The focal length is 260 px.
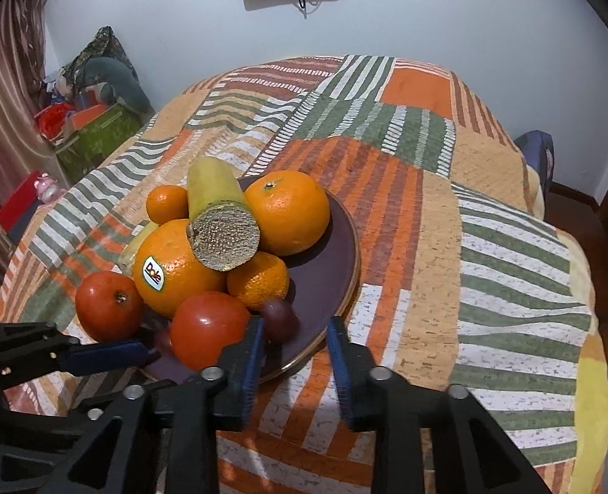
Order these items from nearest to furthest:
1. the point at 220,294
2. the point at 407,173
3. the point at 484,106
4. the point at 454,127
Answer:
1. the point at 220,294
2. the point at 407,173
3. the point at 454,127
4. the point at 484,106

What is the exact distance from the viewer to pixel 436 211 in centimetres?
19.6

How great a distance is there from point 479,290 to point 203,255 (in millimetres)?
169

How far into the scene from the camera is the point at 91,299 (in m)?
0.115

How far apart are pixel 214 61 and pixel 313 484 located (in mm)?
1468

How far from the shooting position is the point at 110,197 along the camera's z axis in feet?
0.981

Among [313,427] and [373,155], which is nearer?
[313,427]

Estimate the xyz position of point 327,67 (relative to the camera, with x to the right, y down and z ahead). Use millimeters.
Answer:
(50, -353, 422)

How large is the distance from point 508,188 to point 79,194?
60.5 cm

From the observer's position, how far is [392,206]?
21.0 cm

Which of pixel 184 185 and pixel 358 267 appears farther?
pixel 184 185

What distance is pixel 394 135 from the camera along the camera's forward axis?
279mm

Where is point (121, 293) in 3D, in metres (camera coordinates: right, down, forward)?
(-0.111, 0.027, 0.129)

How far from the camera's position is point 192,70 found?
1.048 meters

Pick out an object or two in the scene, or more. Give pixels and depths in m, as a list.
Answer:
- dark purple plate (330, 273): 0.161 m
- Dole sticker (153, 273): 0.130 m
- dark grape (280, 318): 0.130 m

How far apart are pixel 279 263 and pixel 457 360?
0.116 m

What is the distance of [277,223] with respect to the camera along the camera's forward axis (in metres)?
0.159

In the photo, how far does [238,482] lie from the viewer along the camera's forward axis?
0.282 ft
